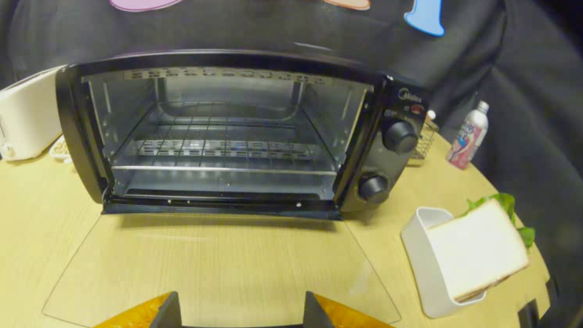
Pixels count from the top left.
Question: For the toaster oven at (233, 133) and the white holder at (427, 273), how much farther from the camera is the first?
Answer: approx. 14.9 centimetres

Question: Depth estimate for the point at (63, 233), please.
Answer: approx. 20.1 centimetres

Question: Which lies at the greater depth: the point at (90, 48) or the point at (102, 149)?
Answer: the point at (90, 48)

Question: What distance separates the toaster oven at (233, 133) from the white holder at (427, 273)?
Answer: approx. 33.2 centimetres

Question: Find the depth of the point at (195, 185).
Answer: approx. 26.5 centimetres

